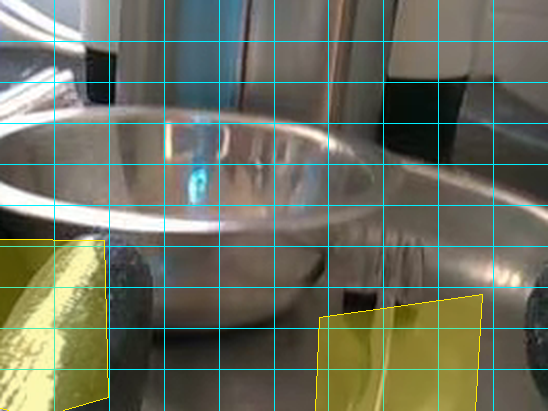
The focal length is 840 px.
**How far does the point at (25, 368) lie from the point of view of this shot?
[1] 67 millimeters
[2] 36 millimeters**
1

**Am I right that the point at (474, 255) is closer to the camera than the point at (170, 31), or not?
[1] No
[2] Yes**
2

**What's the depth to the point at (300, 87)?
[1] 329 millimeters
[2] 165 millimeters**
1

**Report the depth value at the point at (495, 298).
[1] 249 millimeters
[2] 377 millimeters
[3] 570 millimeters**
1

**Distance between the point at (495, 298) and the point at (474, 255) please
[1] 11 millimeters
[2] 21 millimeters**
2

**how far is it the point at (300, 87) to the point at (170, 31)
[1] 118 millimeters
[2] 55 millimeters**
2

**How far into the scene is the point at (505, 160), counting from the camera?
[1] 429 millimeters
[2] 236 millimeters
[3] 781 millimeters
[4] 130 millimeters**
1

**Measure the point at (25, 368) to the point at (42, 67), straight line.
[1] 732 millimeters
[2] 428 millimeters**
2

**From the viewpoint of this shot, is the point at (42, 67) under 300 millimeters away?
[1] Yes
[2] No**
2

